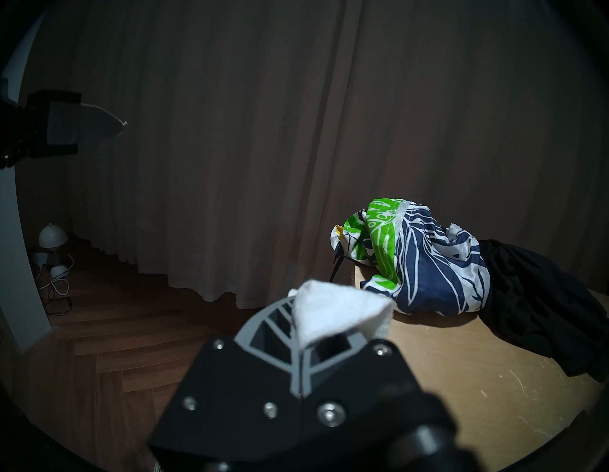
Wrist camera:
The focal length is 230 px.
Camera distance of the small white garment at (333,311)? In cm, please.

Around 9.1 cm

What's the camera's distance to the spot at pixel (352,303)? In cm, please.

Around 9.5 cm

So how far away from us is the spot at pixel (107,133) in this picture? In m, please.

Around 0.146 m

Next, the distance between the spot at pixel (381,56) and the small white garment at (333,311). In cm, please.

Around 103.4 cm

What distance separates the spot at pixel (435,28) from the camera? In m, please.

Around 0.708 m

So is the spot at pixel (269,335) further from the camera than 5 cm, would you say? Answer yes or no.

Yes

